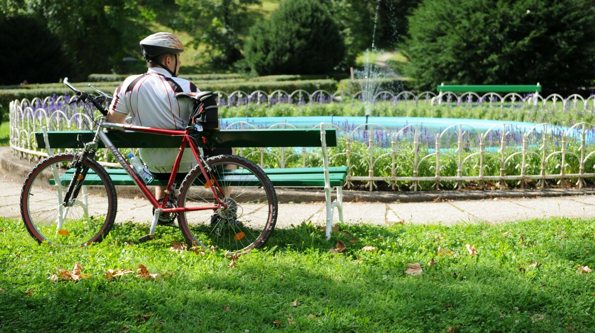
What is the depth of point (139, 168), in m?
4.152
